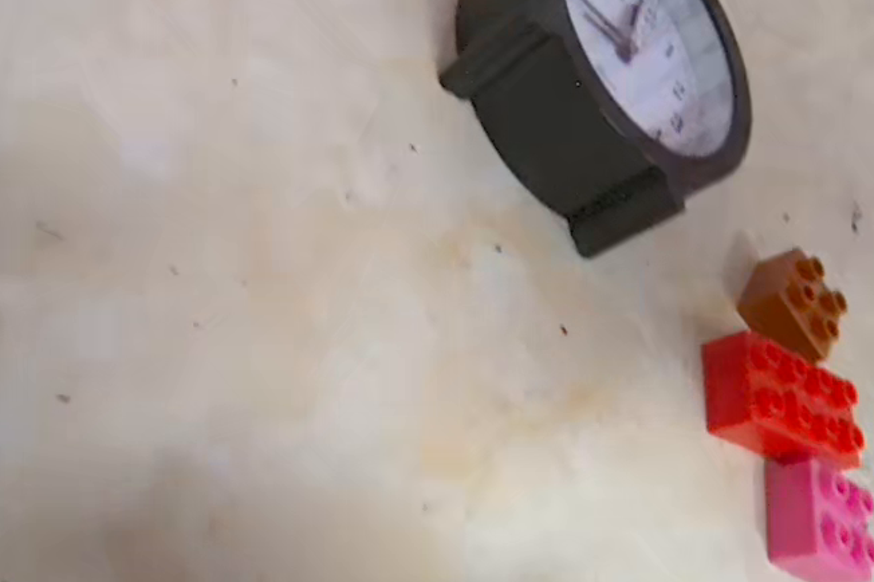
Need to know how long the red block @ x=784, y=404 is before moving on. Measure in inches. approximately 2.6 inches
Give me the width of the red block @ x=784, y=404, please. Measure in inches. approximately 1.3 inches
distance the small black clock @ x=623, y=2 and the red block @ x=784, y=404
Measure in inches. approximately 5.5 inches
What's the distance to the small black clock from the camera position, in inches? approximately 12.4 inches
